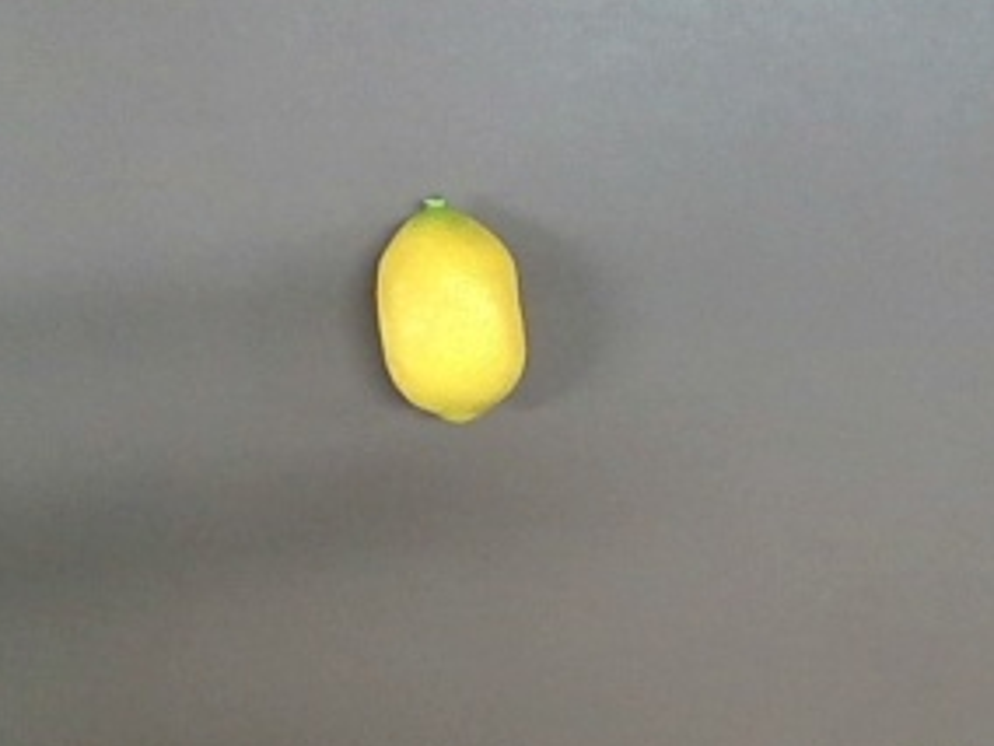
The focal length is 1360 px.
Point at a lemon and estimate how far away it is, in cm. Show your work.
Position in the image: (453, 316)
Opposite edges: (451, 204), (451, 418)
Size in the image = 418 - 204 = 214 px
Actual size: about 8.7 cm
Depth = focal length * actual size / size in the image = 1360 * 8.7 / 214 = 55.3 cm
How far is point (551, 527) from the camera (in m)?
0.614
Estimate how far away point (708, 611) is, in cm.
62.3
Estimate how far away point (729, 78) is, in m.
0.587
